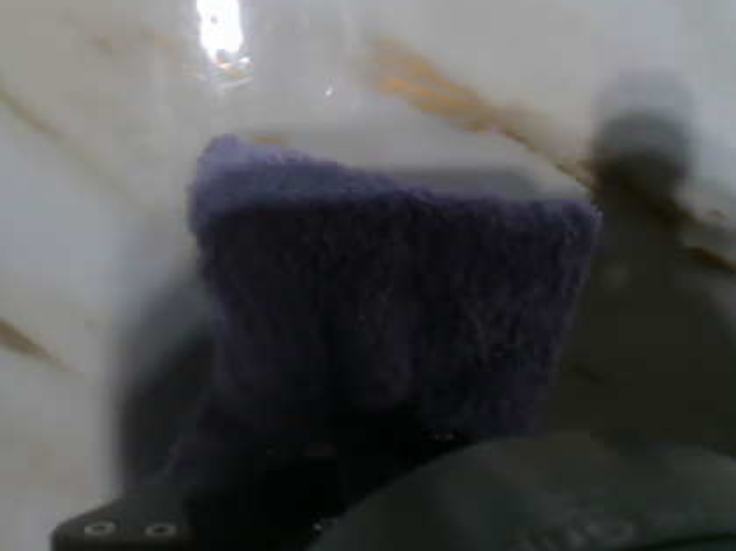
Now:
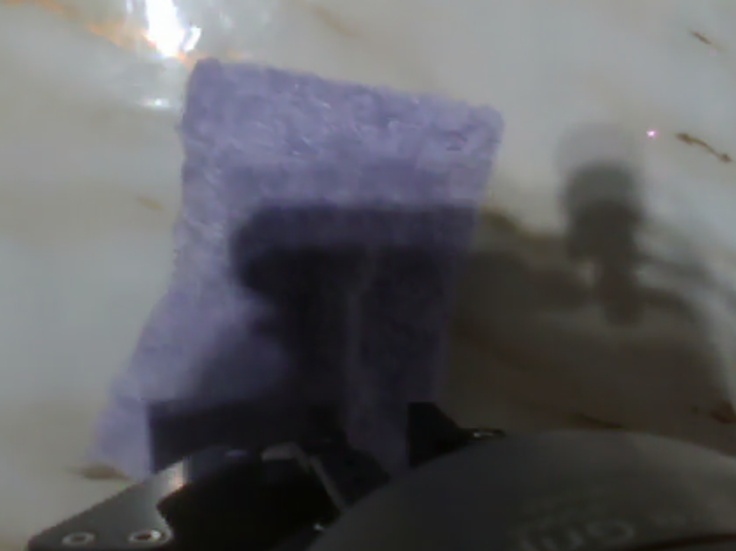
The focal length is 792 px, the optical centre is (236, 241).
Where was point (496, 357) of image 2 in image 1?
out of view
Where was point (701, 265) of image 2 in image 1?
out of view
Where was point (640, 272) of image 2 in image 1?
out of view
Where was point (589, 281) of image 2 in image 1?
out of view
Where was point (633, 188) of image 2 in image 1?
out of view
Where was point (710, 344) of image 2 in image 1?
out of view
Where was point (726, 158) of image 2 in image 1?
out of view
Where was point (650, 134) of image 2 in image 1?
out of view
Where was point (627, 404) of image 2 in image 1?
out of view
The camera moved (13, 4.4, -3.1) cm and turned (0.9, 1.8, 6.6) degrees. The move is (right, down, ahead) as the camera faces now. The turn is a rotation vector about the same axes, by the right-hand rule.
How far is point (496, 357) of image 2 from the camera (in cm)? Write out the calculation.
Match in image 1: out of view, so can't triangulate
Depth by eye: about 28.3 cm
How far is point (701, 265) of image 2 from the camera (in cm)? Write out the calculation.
Match in image 1: out of view, so can't triangulate
Depth by eye: about 28.0 cm
